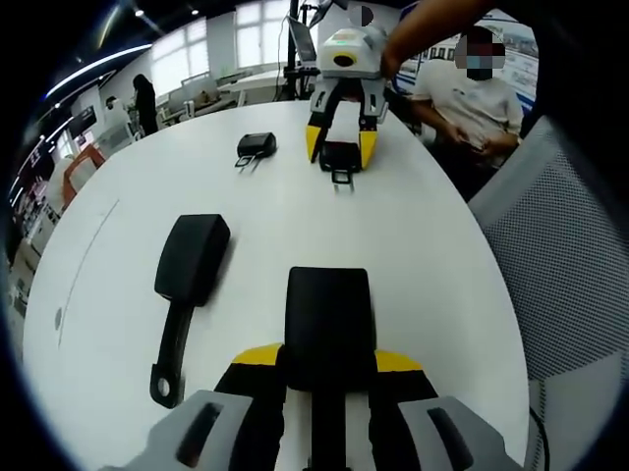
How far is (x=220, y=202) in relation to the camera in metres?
0.205

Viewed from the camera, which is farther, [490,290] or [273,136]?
[273,136]

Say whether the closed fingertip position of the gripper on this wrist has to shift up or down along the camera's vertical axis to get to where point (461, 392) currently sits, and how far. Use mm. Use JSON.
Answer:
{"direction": "down", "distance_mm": 38}

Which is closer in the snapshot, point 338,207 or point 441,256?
point 441,256

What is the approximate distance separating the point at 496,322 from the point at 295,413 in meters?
0.173

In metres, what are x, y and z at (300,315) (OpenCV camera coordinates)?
(-0.012, 0.032, 0.107)

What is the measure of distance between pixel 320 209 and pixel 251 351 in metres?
0.145

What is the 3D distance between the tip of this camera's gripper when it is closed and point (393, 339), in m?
0.045

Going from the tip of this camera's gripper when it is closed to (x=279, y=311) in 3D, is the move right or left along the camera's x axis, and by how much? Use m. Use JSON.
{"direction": "left", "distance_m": 0.033}

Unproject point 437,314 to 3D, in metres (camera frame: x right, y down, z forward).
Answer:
(0.086, 0.045, 0.135)

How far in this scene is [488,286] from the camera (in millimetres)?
149

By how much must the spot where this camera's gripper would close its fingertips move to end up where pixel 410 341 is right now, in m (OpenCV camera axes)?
(0.055, 0.001, 0.008)

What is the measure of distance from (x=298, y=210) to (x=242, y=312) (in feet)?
0.357

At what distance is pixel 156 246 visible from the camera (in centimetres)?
16.7

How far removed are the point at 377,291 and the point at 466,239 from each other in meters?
0.123

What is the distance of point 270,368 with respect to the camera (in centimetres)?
8.0

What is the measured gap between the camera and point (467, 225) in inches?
7.70

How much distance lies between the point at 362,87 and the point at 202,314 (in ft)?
1.032

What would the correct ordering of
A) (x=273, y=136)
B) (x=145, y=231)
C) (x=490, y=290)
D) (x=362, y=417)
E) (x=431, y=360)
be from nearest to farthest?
(x=362, y=417) → (x=431, y=360) → (x=490, y=290) → (x=145, y=231) → (x=273, y=136)

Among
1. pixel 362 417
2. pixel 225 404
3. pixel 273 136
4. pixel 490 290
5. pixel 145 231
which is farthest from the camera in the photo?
pixel 273 136

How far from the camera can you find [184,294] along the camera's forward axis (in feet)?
0.396

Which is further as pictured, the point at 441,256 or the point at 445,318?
the point at 441,256

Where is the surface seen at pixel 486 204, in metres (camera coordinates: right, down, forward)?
(0.215, -0.065, 0.207)

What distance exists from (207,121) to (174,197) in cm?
39.6

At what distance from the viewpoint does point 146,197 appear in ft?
0.723

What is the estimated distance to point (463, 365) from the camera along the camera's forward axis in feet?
0.360

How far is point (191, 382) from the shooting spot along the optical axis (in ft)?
0.327
